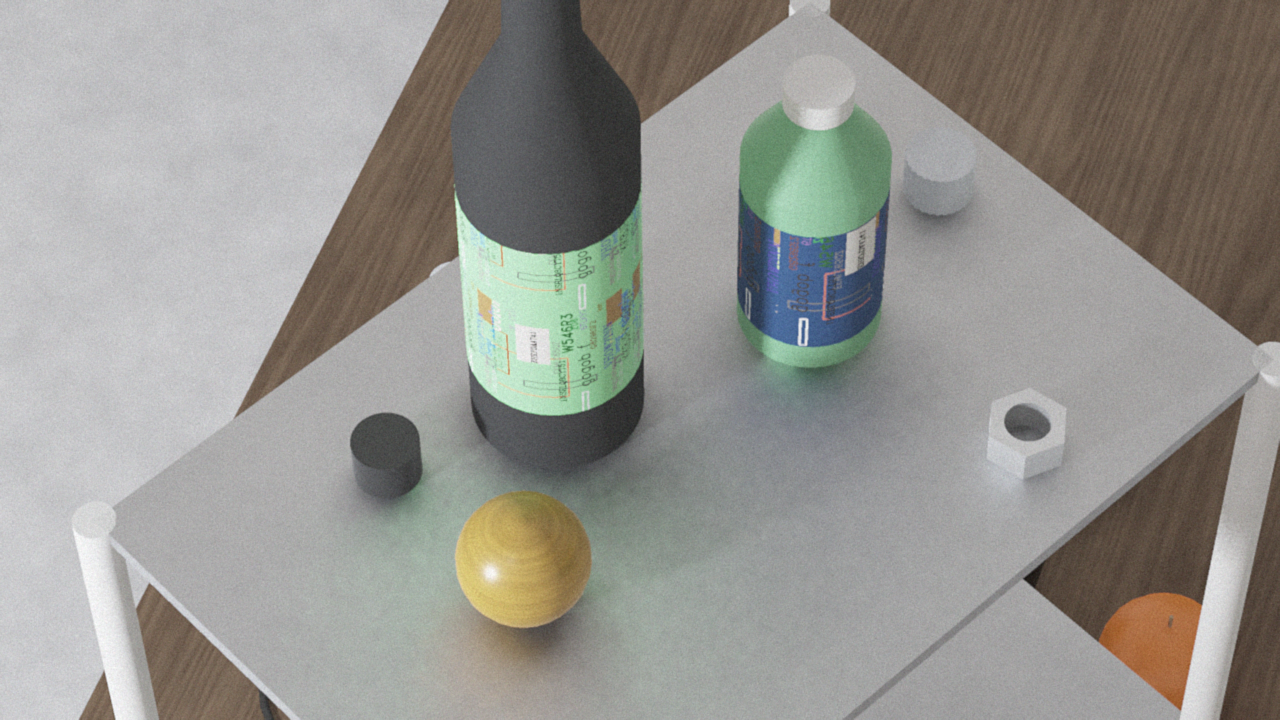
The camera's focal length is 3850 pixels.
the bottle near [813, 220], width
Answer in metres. 0.06 metres
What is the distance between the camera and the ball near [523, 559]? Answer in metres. 1.57 metres
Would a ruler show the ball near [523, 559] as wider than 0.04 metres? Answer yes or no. yes
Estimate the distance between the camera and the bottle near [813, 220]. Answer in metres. 1.61 metres
